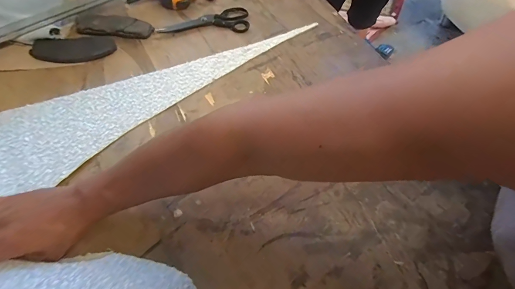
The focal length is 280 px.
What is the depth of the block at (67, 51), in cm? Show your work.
Edge pixels: (29, 52), (116, 47)
Actual size across the view ≈ 16.7 cm
Apparent size = √((116 − 29)² + (52 − 47)²) = 87 px
Distance = focal length × actual size / apparent size = 280 × 16.7 / 87 = 53.7 cm
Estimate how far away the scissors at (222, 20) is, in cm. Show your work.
Edge pixels: (155, 29), (248, 29)
Actual size across the view ≈ 20.3 cm
Apparent size = 248 − 155 = 93 px
Distance = focal length × actual size / apparent size = 280 × 20.3 / 93 = 61.1 cm
